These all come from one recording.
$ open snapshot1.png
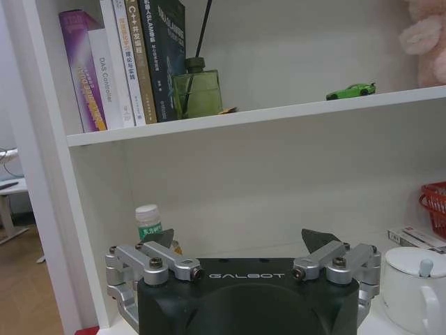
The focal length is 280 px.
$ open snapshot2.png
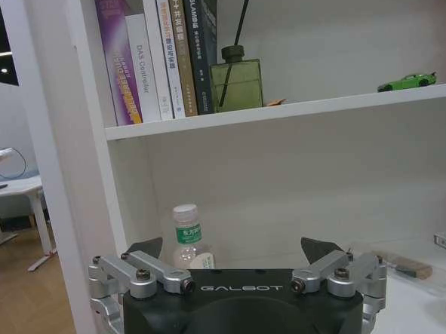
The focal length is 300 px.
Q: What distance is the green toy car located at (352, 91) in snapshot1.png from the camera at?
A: 48 cm
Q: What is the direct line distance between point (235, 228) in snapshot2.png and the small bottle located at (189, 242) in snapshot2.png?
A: 24 cm
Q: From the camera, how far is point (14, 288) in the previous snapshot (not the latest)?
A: 218 cm
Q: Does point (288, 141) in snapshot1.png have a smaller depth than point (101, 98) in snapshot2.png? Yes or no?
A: no
